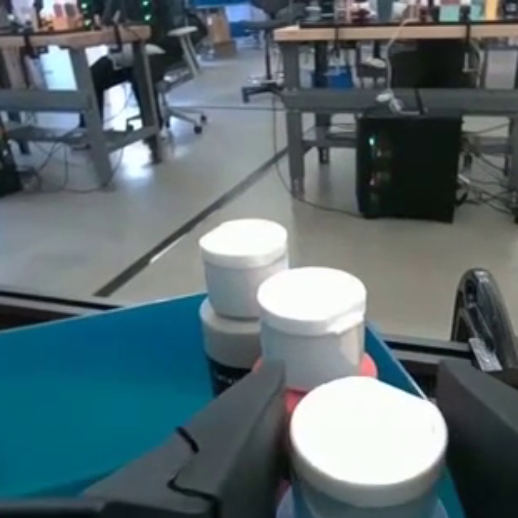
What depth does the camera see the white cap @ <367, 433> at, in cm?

8.7 centimeters

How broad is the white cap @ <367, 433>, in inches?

1.0 inches

